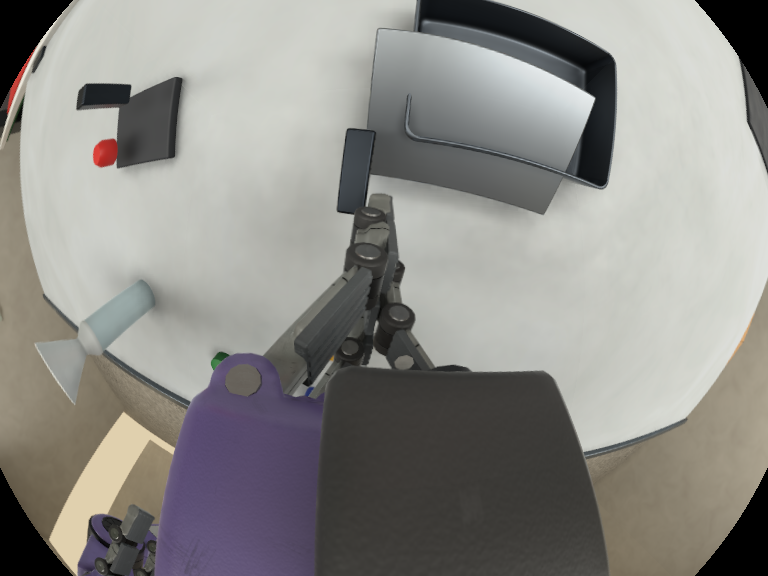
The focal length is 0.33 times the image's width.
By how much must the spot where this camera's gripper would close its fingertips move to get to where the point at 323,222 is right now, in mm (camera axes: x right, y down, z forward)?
(-50, -44, 75)

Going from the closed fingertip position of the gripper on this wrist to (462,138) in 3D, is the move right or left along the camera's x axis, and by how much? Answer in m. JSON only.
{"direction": "right", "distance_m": 0.061}

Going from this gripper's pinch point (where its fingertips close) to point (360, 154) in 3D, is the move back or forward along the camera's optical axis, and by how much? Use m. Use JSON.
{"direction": "back", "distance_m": 0.018}

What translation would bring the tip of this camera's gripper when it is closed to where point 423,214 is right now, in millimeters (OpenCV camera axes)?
(41, -48, 64)

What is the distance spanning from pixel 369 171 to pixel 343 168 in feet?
0.052

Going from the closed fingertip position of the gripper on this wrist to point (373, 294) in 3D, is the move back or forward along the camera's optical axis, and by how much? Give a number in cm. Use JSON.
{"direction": "back", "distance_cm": 6.2}

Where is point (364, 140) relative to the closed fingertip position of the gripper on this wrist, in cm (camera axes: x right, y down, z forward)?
(-0.5, -6.9, -2.2)

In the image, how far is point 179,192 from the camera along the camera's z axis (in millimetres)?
219

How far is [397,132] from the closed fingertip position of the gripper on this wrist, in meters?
0.092

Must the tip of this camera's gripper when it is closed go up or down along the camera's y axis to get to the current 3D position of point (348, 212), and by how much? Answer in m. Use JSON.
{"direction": "up", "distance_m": 0.030}

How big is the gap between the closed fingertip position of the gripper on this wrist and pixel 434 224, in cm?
9.4

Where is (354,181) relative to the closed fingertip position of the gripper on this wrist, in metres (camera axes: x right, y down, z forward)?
(-0.011, -0.047, -0.010)

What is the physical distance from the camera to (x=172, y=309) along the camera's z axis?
30.4cm

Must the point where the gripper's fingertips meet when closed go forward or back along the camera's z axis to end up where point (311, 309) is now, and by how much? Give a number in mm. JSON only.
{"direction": "back", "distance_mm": 91}

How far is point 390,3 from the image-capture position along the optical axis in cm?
12.3

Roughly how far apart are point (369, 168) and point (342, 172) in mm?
16

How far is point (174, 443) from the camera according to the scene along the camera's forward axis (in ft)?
10.801

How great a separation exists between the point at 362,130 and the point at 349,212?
5.1cm

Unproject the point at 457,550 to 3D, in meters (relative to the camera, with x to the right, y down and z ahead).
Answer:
(0.006, 0.021, 0.012)

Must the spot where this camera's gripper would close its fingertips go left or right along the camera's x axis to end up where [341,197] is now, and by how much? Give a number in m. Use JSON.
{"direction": "left", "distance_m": 0.020}
